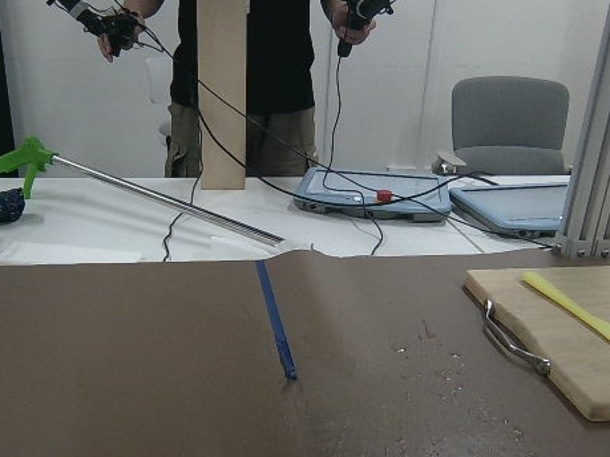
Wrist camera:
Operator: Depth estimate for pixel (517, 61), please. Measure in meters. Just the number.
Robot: 2.71
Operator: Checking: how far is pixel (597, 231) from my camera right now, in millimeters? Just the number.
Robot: 737
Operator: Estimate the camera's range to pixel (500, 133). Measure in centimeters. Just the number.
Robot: 237
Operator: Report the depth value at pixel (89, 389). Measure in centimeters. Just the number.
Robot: 46
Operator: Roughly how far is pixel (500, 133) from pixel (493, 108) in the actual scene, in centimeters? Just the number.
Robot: 10
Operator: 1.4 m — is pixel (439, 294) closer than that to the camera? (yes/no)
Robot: Yes
